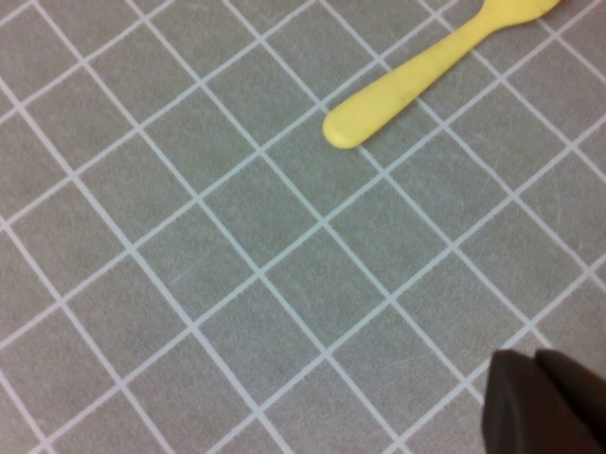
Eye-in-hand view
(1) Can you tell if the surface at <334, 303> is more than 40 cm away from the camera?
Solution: no
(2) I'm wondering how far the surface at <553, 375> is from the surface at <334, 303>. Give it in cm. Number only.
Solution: 16.7
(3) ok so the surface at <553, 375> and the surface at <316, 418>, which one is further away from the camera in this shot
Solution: surface at <316, 418>
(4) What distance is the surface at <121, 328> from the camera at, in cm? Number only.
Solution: 26.5
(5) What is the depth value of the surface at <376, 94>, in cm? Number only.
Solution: 28.3
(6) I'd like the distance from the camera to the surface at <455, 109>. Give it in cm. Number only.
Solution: 29.0
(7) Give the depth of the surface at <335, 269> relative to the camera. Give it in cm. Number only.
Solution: 27.0
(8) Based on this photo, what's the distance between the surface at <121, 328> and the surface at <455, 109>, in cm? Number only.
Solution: 19.4
